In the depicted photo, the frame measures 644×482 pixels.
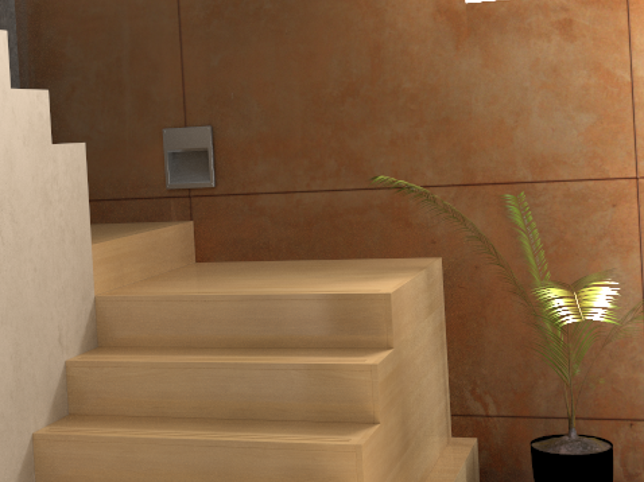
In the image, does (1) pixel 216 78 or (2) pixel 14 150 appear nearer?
(2) pixel 14 150

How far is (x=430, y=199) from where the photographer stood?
444 cm

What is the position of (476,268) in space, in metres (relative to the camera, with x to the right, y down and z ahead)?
(0.60, 0.11, 4.82)

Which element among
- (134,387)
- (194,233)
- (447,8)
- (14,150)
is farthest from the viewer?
(194,233)

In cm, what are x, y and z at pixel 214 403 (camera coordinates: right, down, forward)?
(-34, 51, 381)

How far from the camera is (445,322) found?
487 centimetres

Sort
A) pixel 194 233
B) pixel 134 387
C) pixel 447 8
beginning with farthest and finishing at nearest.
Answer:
1. pixel 194 233
2. pixel 447 8
3. pixel 134 387

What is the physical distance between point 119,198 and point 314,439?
2.02 metres

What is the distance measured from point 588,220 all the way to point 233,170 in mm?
1438

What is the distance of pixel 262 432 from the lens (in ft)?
11.9

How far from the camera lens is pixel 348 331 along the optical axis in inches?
155

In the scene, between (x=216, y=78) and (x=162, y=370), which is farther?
(x=216, y=78)

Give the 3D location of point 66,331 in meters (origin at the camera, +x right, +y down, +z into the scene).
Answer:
(-0.85, 0.30, 3.95)

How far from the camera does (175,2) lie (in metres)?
5.02

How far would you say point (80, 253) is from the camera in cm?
406

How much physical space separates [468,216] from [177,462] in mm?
1750

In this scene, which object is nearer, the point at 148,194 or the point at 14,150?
the point at 14,150

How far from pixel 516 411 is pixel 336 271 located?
0.94m

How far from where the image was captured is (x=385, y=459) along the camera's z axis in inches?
147

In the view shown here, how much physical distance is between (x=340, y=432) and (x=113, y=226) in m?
1.80

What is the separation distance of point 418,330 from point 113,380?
1.11 meters

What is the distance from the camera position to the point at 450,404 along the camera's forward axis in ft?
16.1

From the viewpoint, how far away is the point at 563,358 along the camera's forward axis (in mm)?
4341
